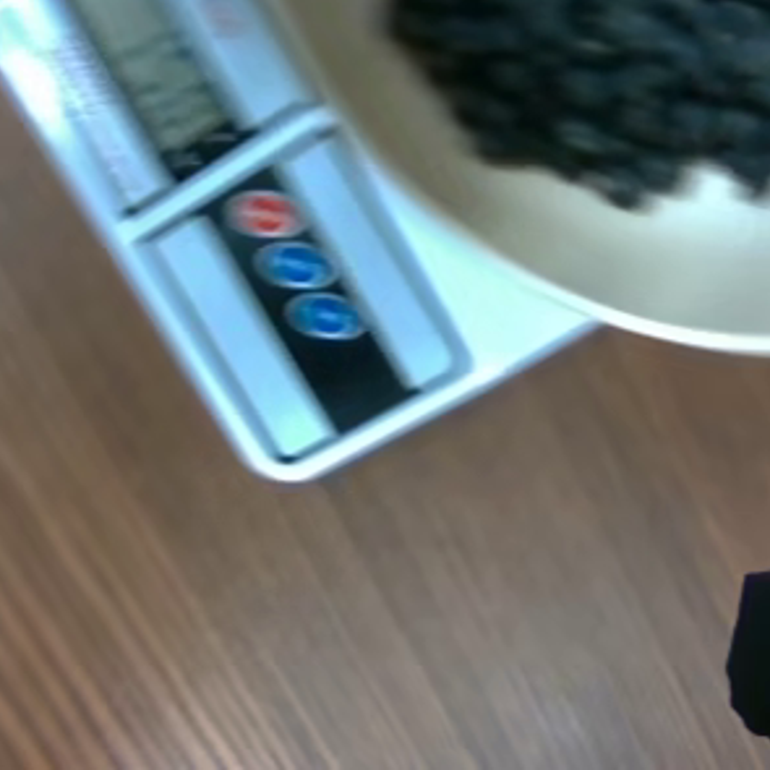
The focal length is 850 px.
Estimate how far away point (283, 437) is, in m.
0.212
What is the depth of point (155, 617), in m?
0.238
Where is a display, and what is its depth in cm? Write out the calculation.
Pixel: (157, 74)
Edge pixels: (108, 62), (173, 24)
Apparent size = √((173 - 108)² + (62 - 24)²) = 75 px
True size ≈ 1.8 cm
Distance = focal length · true size / apparent size = 850 · 1.8 / 75 = 20.4 cm
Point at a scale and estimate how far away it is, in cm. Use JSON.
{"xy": [343, 317], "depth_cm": 20.5}
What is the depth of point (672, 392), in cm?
22.7
